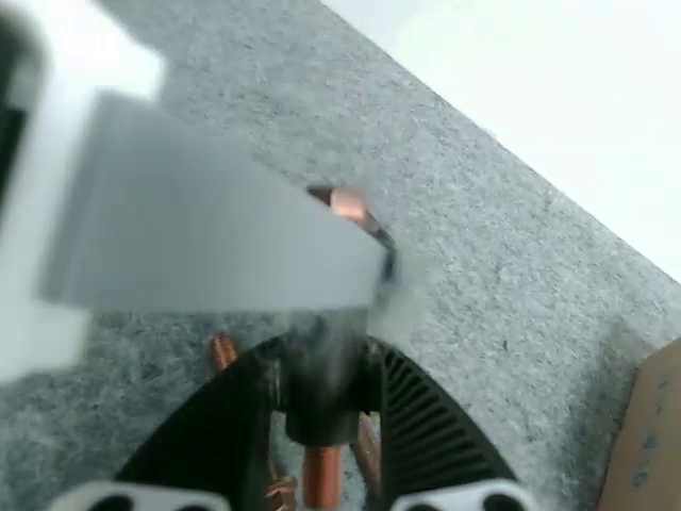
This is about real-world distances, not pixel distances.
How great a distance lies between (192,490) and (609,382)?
10.90 inches

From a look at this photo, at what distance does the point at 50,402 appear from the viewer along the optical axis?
16.5cm

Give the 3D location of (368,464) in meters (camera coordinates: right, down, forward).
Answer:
(0.006, 0.081, 0.188)

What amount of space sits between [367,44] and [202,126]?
25.1cm

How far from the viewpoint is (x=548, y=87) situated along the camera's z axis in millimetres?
409

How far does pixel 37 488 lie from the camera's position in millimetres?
148

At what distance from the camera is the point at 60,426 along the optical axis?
161 mm

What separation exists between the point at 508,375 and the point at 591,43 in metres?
0.282

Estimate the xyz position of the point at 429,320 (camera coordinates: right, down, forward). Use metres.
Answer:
(0.041, 0.035, 0.261)

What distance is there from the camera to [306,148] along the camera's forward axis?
1.060 ft

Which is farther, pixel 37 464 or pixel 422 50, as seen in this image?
pixel 422 50

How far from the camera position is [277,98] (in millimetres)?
350

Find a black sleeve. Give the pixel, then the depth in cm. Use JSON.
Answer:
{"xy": [320, 399], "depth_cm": 11.5}

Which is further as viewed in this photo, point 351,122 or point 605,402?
point 351,122

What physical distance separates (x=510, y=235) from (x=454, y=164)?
77 mm

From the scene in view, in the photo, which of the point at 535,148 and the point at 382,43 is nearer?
the point at 535,148

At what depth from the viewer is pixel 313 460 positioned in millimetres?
118

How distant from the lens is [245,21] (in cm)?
41.0
